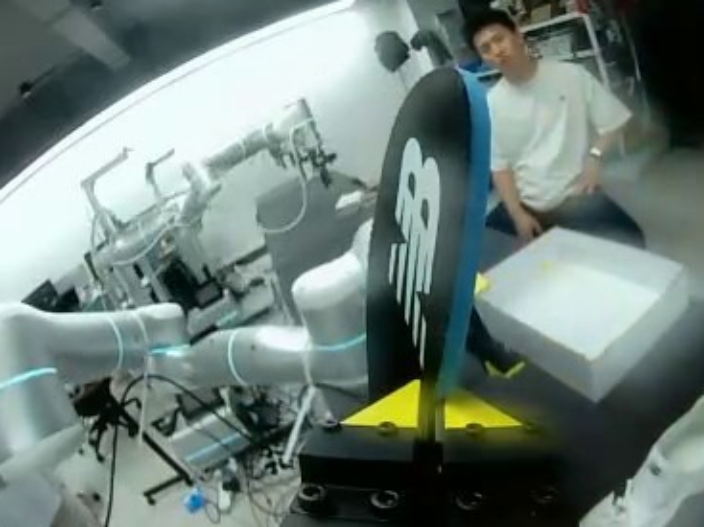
Prompt: Distance from camera to the surface at [208, 165] minus distance to the surface at [342, 338]: what is it? Measure in centimeters.
Response: From the viewpoint, the surface at [208, 165] is farther than the surface at [342, 338] by approximately 90 cm.

Prompt: What's the as-the-crow-flies distance from the surface at [208, 165] to the surface at [703, 407]? Measure in centimeters.
Response: The actual distance between the surface at [208, 165] and the surface at [703, 407] is close to 156 cm.

Prompt: in the picture how much farther away the surface at [376, 127] is than the surface at [703, 407]
Measure in centimeters.
Response: Relative to the surface at [703, 407], the surface at [376, 127] is further back by 447 cm.

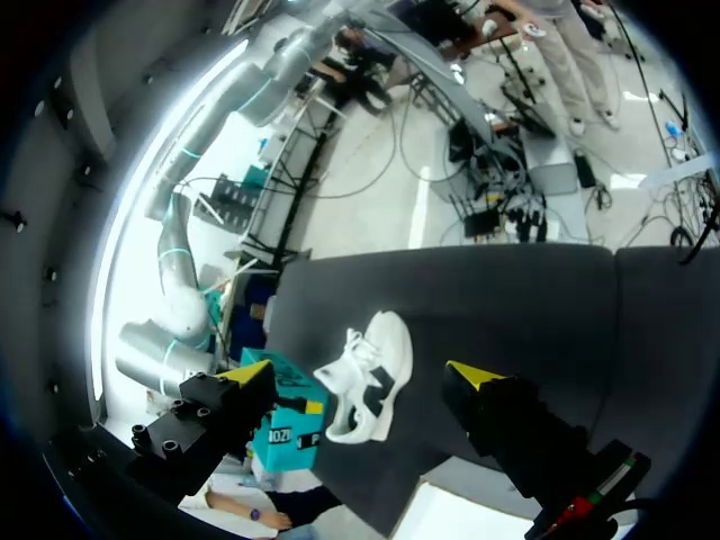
Prompt: What's the as-the-crow-flies distance from the surface at [212, 245] to the shoe located at [366, 388]? Measure in centimeters.
Response: The actual distance between the surface at [212, 245] and the shoe located at [366, 388] is close to 307 cm.

